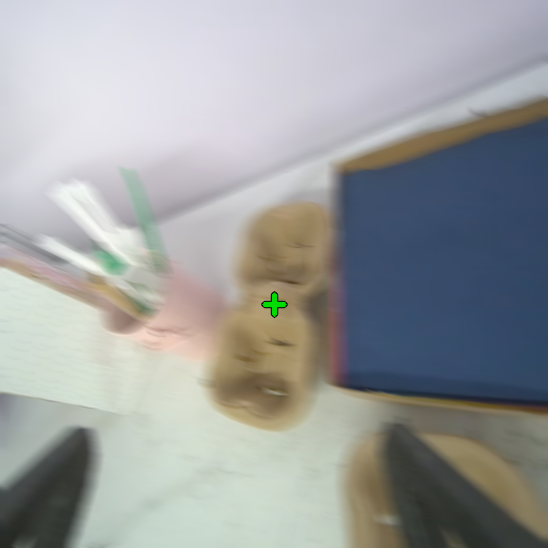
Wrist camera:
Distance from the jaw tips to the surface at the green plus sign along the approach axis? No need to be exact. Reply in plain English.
185 millimeters ahead.
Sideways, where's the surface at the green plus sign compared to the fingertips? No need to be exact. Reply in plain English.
42 millimeters to the right or so.
